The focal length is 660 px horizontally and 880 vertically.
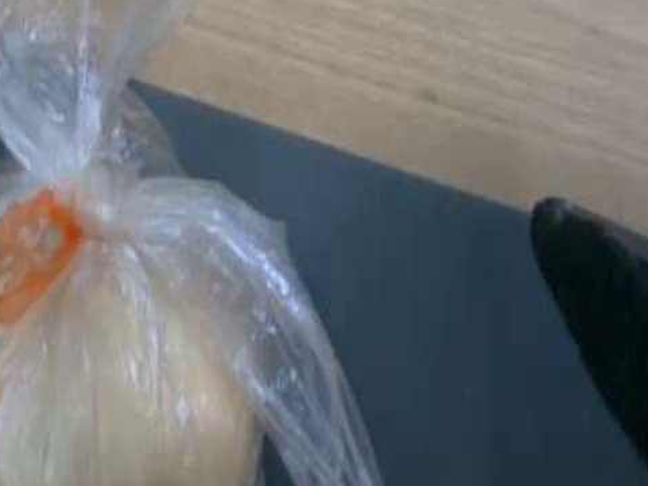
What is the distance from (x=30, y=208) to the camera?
0.125 m

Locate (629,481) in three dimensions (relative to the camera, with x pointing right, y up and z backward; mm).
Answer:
(83, -49, -204)

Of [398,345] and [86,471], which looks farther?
[398,345]

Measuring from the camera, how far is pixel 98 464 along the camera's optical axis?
0.406ft

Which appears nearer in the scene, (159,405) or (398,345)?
(159,405)

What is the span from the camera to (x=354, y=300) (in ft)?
0.668

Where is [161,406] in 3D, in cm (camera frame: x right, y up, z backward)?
(-3.2, -2.4, -12.9)

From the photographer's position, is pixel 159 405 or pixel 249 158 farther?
pixel 249 158

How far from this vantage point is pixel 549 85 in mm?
255

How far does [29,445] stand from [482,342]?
0.135 m

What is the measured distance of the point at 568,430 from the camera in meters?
0.205

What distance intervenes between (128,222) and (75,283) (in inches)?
0.55

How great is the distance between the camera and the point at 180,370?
13.1 cm

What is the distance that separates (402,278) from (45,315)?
0.116 metres

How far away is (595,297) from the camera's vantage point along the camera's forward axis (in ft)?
0.373

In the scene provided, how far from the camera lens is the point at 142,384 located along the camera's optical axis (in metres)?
0.127

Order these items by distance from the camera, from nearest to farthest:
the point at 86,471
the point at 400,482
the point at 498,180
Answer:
the point at 86,471 < the point at 400,482 < the point at 498,180

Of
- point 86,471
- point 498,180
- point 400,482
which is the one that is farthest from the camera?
point 498,180

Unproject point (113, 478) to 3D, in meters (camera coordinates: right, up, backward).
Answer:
(-0.041, -0.034, -0.125)

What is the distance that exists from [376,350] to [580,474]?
6.0 cm

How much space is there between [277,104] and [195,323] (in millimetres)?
103

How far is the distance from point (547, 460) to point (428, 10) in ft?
0.417

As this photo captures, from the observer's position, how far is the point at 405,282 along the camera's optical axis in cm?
21.0
